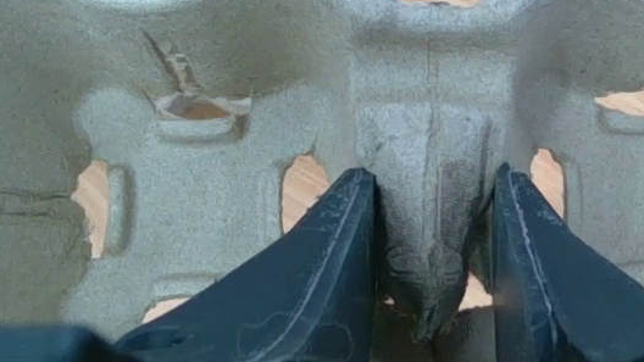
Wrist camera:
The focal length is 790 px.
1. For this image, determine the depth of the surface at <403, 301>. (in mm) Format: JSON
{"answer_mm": 137}
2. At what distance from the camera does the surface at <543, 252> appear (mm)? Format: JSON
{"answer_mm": 97}
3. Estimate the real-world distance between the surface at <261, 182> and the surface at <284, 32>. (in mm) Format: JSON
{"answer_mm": 36}
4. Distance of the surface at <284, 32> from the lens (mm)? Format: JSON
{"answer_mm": 157}
